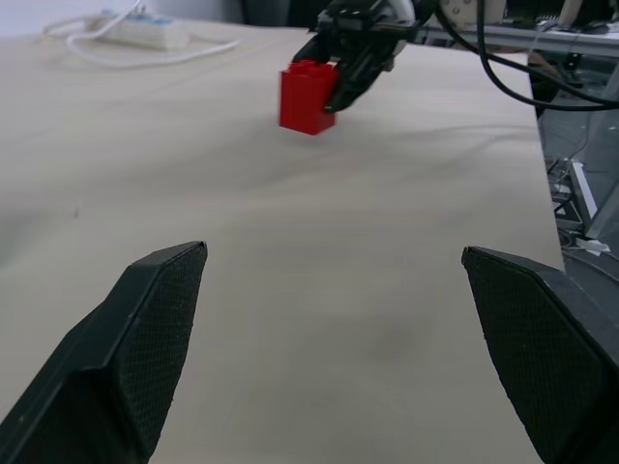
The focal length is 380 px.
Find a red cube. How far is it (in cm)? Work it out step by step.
Position in the image: (308, 82)
Edges: (306, 132), (310, 61)
Apparent size = √((310 − 306)² + (132 − 61)²) = 71 px
Actual size ≈ 5.8 cm
Distance = focal length × actual size / apparent size = 380 × 5.8 / 71 = 31.0 cm
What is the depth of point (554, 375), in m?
0.07
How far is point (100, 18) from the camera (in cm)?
65.1
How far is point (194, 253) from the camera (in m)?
0.09
